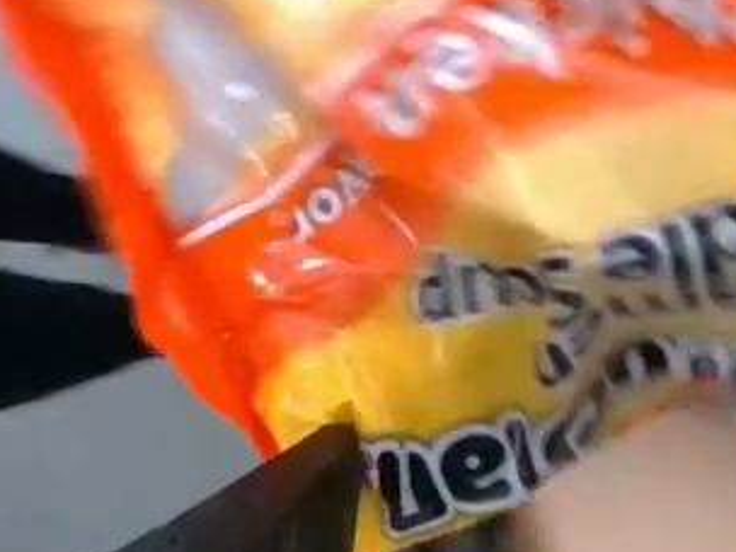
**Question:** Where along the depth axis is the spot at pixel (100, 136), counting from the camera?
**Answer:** 131 millimeters.

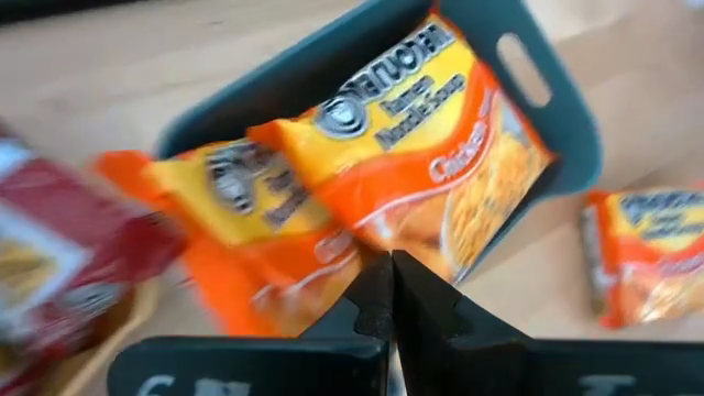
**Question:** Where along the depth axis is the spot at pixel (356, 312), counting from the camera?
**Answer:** 67 millimeters.

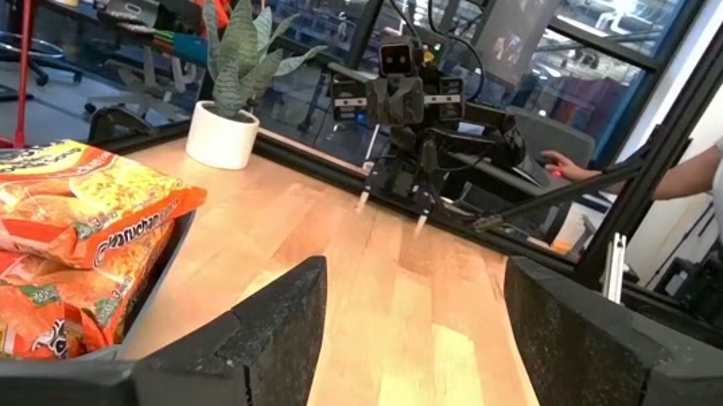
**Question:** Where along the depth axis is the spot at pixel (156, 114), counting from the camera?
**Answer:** 3267 millimeters.

